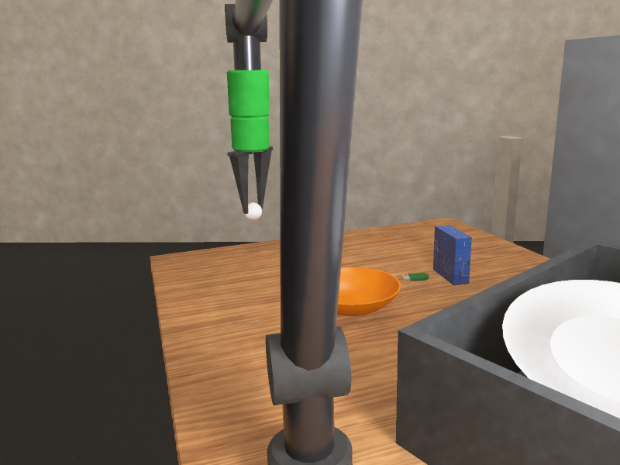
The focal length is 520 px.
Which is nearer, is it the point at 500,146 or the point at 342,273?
the point at 342,273

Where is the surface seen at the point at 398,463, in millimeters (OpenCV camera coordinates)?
(81, 210, 476)

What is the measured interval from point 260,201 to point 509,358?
0.496 meters

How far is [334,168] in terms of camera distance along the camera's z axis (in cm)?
30.6

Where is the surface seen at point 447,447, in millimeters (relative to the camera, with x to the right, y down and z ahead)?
(118, 185, 448)

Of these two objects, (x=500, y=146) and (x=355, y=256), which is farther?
(x=500, y=146)

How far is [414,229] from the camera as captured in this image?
1.181 meters

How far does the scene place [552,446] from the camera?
36.8cm

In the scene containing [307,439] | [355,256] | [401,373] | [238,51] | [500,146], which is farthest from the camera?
[500,146]

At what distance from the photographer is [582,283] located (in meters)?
0.528

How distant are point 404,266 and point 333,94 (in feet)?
2.330

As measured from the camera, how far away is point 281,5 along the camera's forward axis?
0.867 ft

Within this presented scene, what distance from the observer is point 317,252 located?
33.7 cm

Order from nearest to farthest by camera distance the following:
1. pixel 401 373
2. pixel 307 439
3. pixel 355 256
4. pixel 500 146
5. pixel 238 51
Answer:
pixel 307 439
pixel 401 373
pixel 238 51
pixel 355 256
pixel 500 146

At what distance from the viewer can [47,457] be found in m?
1.440

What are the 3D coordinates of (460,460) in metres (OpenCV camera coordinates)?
(0.127, 0.192, 0.439)

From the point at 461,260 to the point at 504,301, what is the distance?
0.310 m

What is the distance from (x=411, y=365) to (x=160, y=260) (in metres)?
0.690

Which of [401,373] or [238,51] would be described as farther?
[238,51]

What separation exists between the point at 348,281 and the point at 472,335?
13.54 inches

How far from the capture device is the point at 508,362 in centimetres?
58.5

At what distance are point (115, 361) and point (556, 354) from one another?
1.776 m

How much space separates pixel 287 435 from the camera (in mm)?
435
